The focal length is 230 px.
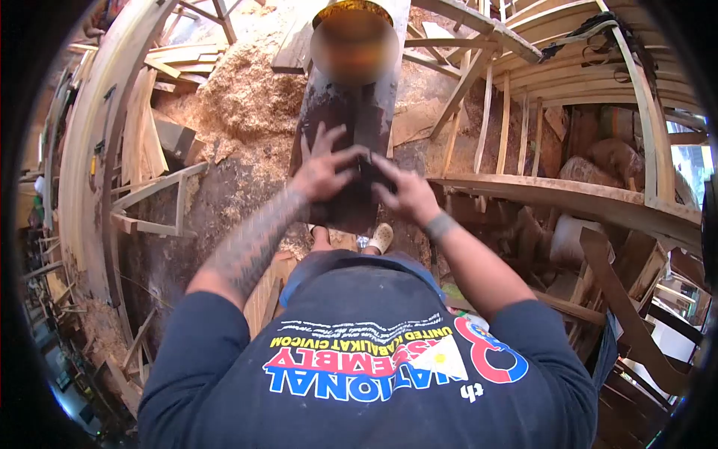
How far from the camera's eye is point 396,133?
144.6 centimetres

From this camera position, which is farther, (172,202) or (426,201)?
(172,202)

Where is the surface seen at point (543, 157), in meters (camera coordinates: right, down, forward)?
(1.937, -0.820, 1.914)

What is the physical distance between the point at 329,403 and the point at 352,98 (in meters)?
0.582

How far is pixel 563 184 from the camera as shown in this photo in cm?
56.5

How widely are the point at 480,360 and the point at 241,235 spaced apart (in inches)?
15.07

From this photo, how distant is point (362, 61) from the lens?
1.607ft

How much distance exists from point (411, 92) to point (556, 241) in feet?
6.483

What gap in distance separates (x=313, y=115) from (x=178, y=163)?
4.429 feet

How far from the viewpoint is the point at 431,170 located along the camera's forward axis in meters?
1.510

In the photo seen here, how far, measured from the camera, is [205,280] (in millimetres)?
285

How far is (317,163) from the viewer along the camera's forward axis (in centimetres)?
44.3

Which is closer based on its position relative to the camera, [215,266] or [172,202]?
[215,266]

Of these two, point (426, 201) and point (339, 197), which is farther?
point (339, 197)

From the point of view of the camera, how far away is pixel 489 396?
0.135 metres

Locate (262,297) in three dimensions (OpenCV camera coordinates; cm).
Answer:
(-47.3, 29.6, 92.3)

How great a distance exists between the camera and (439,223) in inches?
17.27

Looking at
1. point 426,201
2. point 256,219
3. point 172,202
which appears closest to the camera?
point 256,219

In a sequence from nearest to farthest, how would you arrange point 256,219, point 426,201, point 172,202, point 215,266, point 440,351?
point 440,351 < point 215,266 < point 256,219 < point 426,201 < point 172,202

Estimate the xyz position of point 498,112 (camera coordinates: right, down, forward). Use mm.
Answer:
(1147, -1048, 1604)

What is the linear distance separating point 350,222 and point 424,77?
153.6 centimetres

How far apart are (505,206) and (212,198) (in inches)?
86.77

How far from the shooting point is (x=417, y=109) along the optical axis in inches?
57.36
